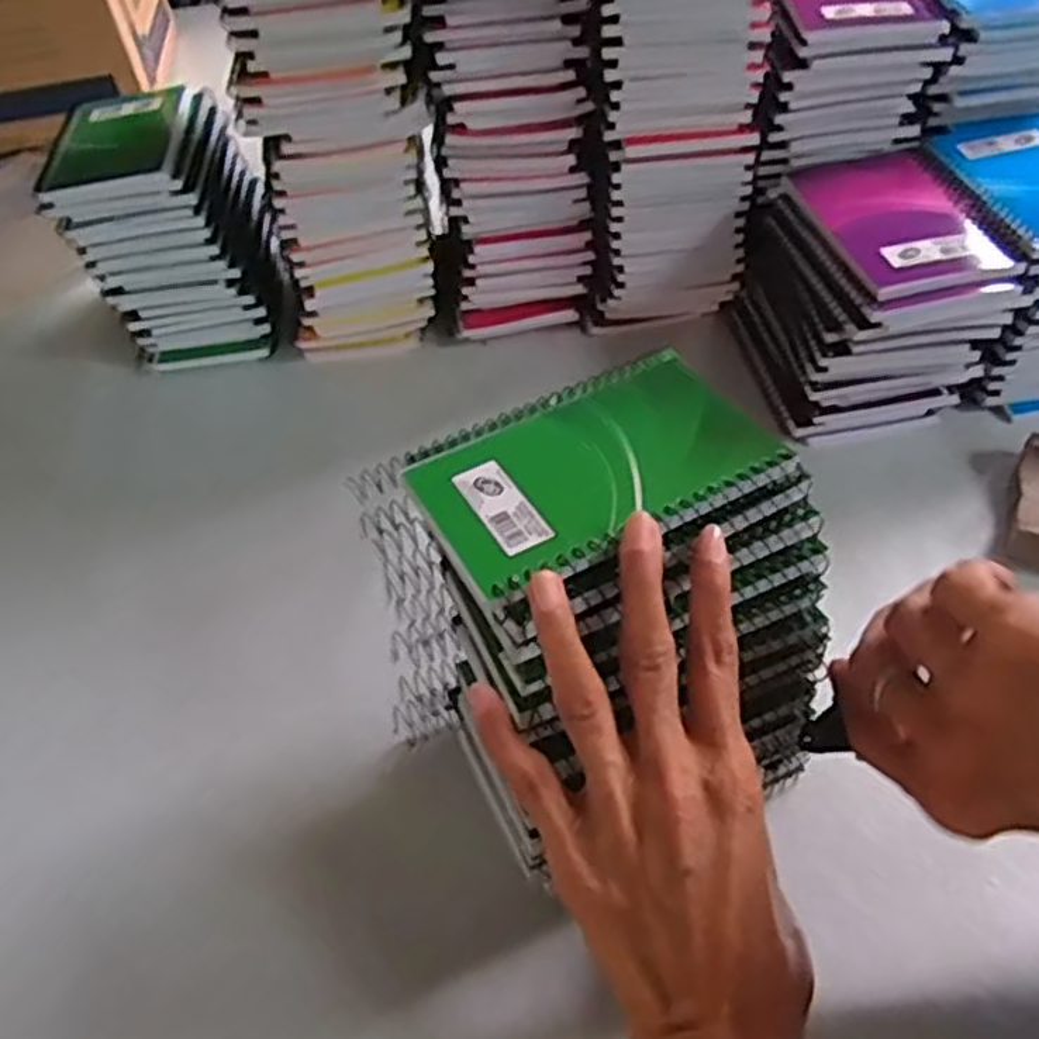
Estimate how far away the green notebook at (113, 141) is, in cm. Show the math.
Opposite edges: (35, 193), (192, 91)
Physical size: about 12.2 cm
Apparent size = sqrt((192 - 35)^2 + (193 - 91)^2) = 187 px
Focal length: about 900 px
Distance = focal length * physical size / apparent size = 900 * 12.2 / 187 = 58.7 cm
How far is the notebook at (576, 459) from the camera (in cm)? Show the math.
Opposite edges: (437, 539), (729, 402)
Physical size: about 12.6 cm
Apparent size = sqrt((729 - 437)^2 + (539 - 402)^2) = 323 px
Distance = focal length * physical size / apparent size = 900 * 12.6 / 323 = 35.1 cm
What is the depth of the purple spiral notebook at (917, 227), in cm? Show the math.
Opposite edges: (782, 187), (1022, 268)
Physical size: about 14.2 cm
Apparent size = sqrt((1022 - 782)^2 + (268 - 187)^2) = 253 px
Distance = focal length * physical size / apparent size = 900 * 14.2 / 253 = 50.5 cm
